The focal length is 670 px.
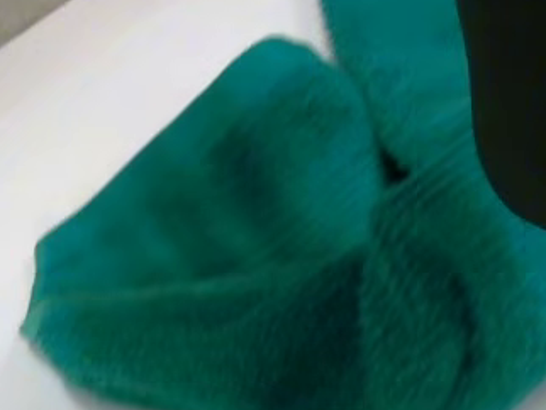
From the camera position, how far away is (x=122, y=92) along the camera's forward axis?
496mm

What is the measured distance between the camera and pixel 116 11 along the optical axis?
0.584 m

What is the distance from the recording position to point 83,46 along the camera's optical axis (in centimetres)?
56.3

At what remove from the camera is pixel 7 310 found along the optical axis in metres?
0.383

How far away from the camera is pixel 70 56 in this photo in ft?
1.830

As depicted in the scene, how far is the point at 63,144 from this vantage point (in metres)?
0.478

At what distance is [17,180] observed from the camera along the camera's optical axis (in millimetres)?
466

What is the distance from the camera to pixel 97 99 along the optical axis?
0.503 m

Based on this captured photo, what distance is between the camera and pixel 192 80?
18.71 inches

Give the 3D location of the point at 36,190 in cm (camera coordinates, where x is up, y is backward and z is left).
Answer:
(1.0, -45.1, 16.5)
